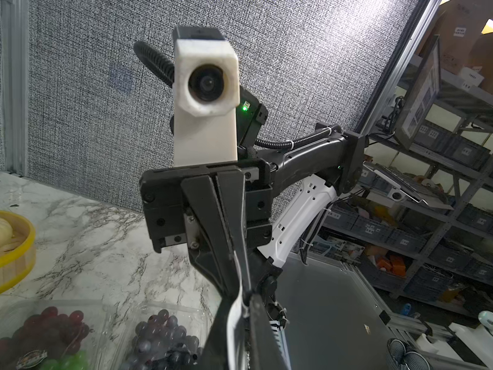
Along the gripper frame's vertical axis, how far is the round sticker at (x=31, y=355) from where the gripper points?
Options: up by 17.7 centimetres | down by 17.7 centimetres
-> down by 17.7 centimetres
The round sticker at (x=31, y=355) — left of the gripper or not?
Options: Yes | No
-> Yes
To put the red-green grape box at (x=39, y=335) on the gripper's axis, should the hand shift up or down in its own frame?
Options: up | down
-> down
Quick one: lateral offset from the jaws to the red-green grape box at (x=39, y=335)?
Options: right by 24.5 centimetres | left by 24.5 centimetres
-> left by 24.5 centimetres
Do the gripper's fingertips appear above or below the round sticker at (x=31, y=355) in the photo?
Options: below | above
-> above
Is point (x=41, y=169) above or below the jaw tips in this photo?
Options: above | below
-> above
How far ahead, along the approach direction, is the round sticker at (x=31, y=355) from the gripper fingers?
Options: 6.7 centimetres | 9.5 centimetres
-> 6.7 centimetres
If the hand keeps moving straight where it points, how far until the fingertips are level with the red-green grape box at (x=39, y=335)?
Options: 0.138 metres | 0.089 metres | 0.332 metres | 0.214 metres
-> 0.089 metres
